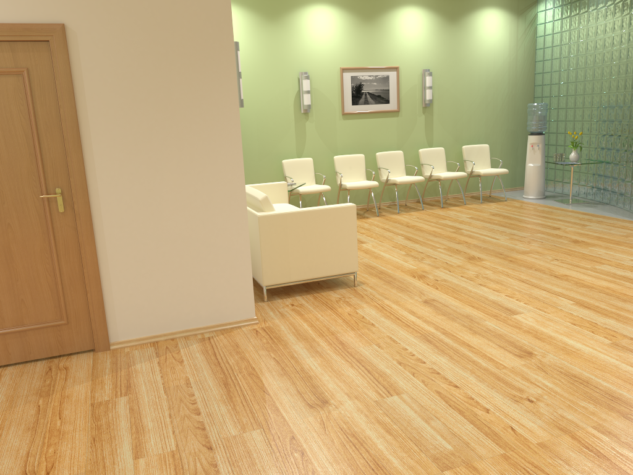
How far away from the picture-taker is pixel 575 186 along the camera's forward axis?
29.0 feet

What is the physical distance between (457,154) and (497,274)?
4641 millimetres

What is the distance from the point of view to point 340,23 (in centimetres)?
812

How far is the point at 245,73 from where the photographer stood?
306 inches

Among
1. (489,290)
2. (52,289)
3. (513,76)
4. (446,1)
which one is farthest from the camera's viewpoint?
(513,76)

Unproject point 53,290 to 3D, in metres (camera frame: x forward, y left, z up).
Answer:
(3.59, 1.72, -0.35)

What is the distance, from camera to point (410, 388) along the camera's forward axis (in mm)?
3055

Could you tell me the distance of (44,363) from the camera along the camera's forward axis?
11.8 ft

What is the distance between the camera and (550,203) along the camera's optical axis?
27.7 feet

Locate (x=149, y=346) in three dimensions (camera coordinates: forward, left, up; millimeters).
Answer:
(3812, 1158, -754)

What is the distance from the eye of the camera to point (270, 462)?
2.46 m

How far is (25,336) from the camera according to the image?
3588 millimetres

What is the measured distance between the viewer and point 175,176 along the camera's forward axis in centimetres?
372

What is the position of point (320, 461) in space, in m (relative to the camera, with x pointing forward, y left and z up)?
(2.45, -0.02, -1.00)

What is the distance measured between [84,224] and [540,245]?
4609mm

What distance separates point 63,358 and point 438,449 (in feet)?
8.35

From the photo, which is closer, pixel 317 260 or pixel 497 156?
pixel 317 260

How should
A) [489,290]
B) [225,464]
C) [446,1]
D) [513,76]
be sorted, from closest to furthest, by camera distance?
[225,464] → [489,290] → [446,1] → [513,76]

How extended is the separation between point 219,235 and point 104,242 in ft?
2.50

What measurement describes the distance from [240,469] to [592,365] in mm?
2119

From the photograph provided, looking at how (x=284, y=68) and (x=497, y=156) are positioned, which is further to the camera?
(x=497, y=156)

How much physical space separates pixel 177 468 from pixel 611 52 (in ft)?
26.4
